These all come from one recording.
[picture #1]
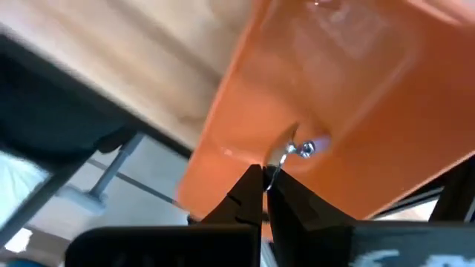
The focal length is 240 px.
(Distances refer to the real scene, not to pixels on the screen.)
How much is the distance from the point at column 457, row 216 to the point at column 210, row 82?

214 mm.

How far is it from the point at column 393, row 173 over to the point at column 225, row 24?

164 mm.

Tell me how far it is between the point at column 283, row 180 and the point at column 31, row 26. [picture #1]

231 mm.

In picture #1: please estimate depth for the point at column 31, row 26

188 mm.

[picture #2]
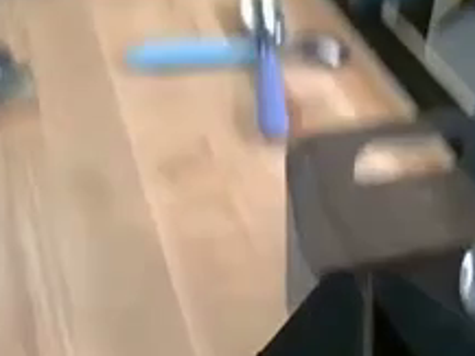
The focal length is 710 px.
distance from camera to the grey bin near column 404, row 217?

331 mm.

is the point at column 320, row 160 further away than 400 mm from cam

No.

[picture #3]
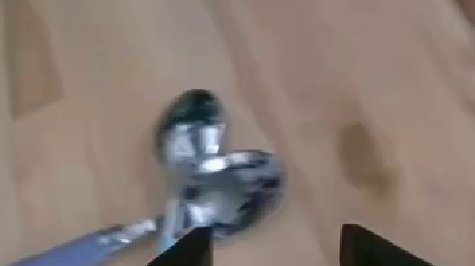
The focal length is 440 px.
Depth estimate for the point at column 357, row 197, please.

176 mm.

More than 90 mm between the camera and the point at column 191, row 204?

Yes.

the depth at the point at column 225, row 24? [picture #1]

174 mm.

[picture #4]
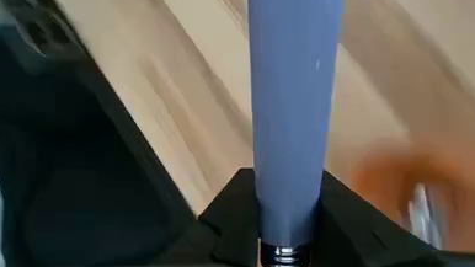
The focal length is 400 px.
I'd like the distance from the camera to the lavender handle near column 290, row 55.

67 mm.

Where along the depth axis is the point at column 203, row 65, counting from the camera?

321 mm.

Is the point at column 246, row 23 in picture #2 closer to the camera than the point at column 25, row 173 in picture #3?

No.

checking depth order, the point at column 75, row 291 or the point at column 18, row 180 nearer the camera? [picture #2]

The point at column 75, row 291.

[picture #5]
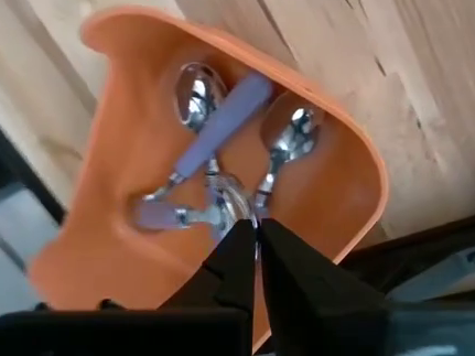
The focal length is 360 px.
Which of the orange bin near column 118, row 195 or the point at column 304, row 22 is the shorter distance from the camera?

The point at column 304, row 22.

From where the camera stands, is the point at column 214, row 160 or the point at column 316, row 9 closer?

The point at column 316, row 9.

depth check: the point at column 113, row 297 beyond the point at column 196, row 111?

Yes.

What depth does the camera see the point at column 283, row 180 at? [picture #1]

85 mm.

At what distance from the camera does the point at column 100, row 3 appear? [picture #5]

216 mm.

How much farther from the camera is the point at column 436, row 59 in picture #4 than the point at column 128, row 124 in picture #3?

34 mm.

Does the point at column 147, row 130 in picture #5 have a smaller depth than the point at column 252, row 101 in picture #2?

Yes.

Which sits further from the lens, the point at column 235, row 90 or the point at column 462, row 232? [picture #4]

The point at column 235, row 90.

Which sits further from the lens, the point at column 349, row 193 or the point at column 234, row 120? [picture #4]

The point at column 234, row 120.

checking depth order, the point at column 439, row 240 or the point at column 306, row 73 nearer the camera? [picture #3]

The point at column 439, row 240.

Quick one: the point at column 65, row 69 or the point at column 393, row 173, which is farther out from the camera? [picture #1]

The point at column 65, row 69.

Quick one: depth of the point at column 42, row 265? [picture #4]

576 mm.

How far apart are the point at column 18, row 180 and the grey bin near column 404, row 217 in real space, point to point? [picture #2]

203 mm.

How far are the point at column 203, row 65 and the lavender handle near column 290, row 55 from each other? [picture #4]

260 mm.

